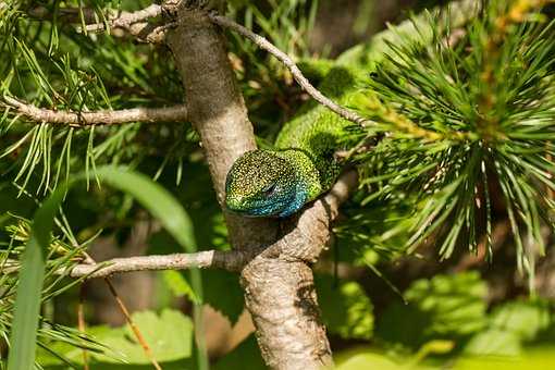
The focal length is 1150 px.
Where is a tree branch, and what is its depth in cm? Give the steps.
Position in the image: (163, 263)
Endpoints: (70, 272), (250, 257)
Apparent size = sqrt((250 - 70)**2 + (272 - 257)**2) = 181 px
True size ~ 5.8 cm
Depth = focal length * true size / apparent size = 1150 * 5.8 / 181 = 36.9 cm
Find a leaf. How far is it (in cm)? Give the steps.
Position in the image: (436, 310)
Endpoints: (377, 331), (485, 292)
Apparent size = sqrt((485 - 377)**2 + (331 - 292)**2) = 115 px
True size ~ 4.8 cm
Depth = focal length * true size / apparent size = 1150 * 4.8 / 115 = 48.0 cm
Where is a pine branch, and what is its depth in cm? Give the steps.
Position in the image: (291, 68)
Endpoints: (210, 13), (367, 124)
Apparent size = sqrt((367 - 210)**2 + (124 - 13)**2) = 192 px
True size ~ 6.0 cm
Depth = focal length * true size / apparent size = 1150 * 6.0 / 192 = 35.9 cm
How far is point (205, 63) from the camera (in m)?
0.371
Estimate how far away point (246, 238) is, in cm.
38.0
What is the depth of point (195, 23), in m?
0.369
